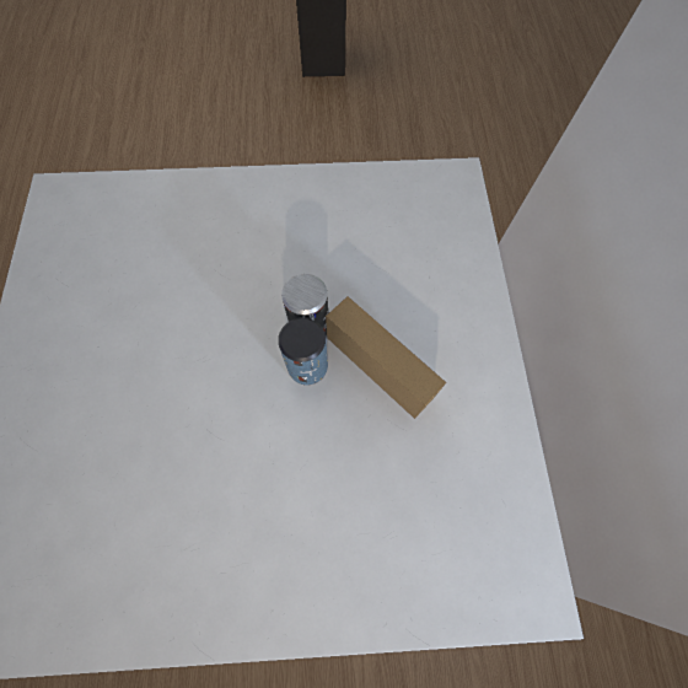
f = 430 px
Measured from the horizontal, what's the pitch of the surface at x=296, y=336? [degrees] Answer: 0°.
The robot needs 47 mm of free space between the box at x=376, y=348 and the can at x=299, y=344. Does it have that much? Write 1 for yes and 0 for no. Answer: 0
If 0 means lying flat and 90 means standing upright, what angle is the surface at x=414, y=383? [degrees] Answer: 1°.
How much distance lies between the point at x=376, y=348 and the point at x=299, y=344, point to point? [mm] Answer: 113 mm.
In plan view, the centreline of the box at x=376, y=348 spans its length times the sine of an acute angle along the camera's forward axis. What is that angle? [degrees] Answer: 44°.
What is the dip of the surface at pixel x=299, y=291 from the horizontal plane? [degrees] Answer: 0°.
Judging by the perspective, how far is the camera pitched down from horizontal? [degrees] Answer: 69°.
